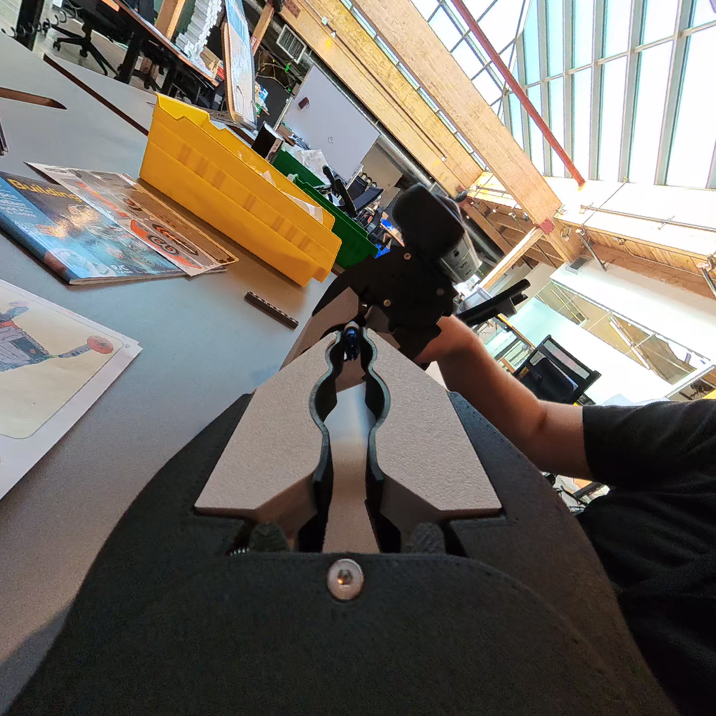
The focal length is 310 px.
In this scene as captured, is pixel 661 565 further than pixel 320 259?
No

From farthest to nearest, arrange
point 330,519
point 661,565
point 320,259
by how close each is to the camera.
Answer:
point 320,259, point 661,565, point 330,519

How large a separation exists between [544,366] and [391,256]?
2.079m

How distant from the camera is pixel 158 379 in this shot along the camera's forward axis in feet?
0.678

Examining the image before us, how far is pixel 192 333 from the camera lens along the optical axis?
262mm

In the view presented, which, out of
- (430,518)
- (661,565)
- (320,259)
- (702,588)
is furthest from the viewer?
(320,259)

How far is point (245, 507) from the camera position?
0.210ft

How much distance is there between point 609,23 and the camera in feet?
14.267

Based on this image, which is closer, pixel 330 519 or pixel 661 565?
pixel 330 519

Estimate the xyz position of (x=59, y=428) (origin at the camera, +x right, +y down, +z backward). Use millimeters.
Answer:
(-142, 33, -146)

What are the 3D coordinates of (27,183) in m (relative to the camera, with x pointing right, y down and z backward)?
(-0.274, -0.146, -0.257)

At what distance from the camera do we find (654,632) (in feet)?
0.810

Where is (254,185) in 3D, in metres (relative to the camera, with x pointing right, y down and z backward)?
(-0.144, -0.241, -0.434)

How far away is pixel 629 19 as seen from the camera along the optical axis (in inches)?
161.90

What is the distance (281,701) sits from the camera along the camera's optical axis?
0.038 metres

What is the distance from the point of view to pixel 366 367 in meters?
0.128

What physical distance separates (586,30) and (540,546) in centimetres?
740.9

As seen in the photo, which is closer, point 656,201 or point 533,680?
point 533,680

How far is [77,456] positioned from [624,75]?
724.3 centimetres

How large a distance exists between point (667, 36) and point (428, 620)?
6.753m

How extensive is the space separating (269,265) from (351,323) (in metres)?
0.406

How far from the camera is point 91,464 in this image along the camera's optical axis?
0.147 m
